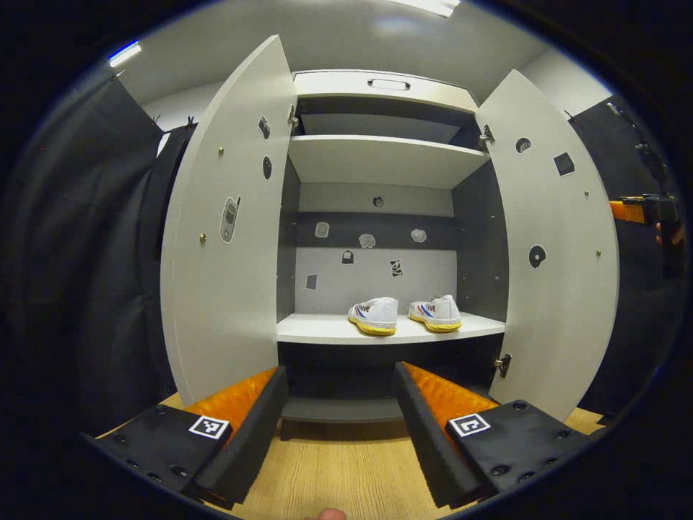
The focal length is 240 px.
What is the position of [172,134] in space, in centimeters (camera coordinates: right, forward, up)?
(-94.1, 81.1, 79.1)

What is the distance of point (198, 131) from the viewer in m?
0.148

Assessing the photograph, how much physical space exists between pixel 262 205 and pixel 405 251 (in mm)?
478

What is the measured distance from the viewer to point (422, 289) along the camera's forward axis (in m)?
0.688

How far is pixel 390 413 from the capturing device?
1.384 ft

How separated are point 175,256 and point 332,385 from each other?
0.599 metres

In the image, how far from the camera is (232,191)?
224 mm

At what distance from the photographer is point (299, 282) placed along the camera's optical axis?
679 mm

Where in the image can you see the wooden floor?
[339,470]

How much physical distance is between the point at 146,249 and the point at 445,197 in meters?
1.131

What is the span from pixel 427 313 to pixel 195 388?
0.413 m

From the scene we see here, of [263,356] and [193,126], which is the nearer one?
[263,356]

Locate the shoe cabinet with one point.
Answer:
(382, 87)

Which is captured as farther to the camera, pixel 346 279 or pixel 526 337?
pixel 346 279

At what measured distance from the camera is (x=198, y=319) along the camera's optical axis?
16.2 centimetres

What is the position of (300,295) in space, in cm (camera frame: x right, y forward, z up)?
(-13.8, 67.9, -12.3)

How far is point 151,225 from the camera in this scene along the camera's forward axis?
2.223 ft

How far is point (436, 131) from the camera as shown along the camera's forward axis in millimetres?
597

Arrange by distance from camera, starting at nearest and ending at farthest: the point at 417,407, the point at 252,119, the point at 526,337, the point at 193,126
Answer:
the point at 417,407 → the point at 252,119 → the point at 526,337 → the point at 193,126
